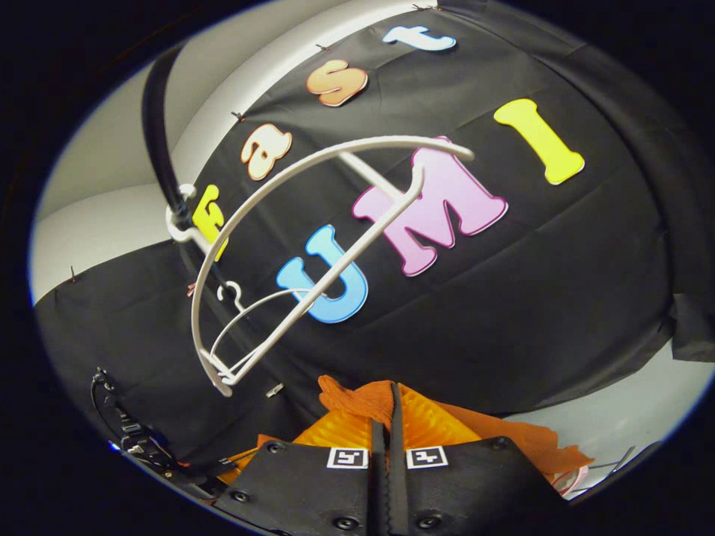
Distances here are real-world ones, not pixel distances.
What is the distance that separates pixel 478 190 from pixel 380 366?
2.146 feet

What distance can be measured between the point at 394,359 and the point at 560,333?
0.525 metres

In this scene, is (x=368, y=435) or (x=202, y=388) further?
(x=202, y=388)

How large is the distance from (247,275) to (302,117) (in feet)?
2.212

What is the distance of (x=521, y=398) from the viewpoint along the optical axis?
566 millimetres

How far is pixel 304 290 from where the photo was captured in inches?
28.49

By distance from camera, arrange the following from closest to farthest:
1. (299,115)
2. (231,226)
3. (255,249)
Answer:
(231,226) < (299,115) < (255,249)

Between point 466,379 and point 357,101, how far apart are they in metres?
1.033

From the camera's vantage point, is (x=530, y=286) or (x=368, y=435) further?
(x=530, y=286)

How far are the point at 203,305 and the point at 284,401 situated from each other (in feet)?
2.333

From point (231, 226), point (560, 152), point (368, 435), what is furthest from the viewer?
point (560, 152)

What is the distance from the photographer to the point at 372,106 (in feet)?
1.783

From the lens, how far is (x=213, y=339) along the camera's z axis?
113.2cm

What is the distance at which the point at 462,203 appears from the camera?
0.513 meters

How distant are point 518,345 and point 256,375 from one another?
3.725 feet

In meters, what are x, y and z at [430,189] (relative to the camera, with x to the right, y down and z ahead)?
(0.175, -0.220, 0.535)

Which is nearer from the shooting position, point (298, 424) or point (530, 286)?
point (530, 286)

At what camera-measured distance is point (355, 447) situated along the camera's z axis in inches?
2.63

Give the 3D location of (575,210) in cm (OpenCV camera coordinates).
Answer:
(54.5, -17.6, 39.8)

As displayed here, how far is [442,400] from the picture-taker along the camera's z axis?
26.39 inches

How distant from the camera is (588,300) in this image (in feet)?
1.396

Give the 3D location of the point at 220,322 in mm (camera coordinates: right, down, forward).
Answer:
(-733, 317, 1085)

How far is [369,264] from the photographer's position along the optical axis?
2.080ft
